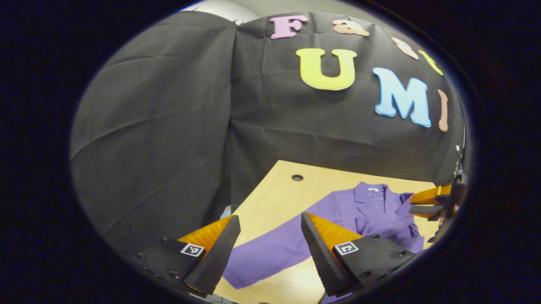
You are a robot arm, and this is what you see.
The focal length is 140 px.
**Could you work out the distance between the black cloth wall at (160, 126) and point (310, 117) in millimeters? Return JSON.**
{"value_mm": 814}

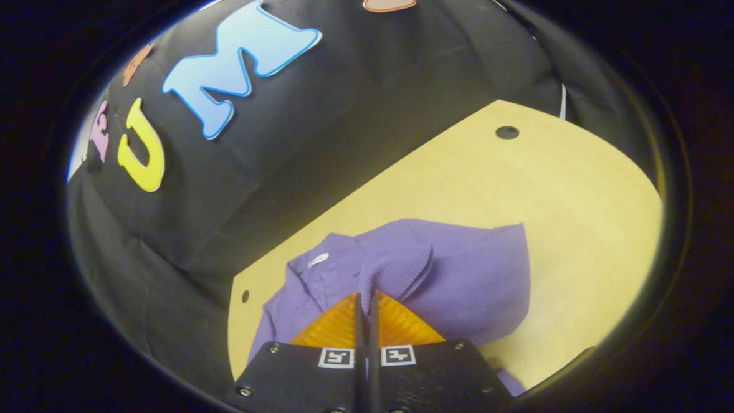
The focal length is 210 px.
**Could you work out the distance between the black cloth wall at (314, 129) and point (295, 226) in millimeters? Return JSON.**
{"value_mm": 316}

